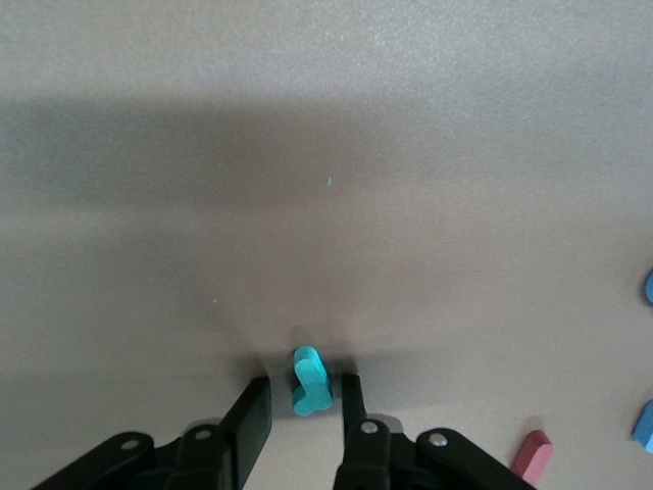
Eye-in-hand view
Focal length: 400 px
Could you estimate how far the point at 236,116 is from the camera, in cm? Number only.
12

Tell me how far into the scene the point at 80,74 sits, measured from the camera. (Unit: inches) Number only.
4

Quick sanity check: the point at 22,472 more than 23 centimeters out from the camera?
no

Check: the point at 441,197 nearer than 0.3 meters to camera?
yes

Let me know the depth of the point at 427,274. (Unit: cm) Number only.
14

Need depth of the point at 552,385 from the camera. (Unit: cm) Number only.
17

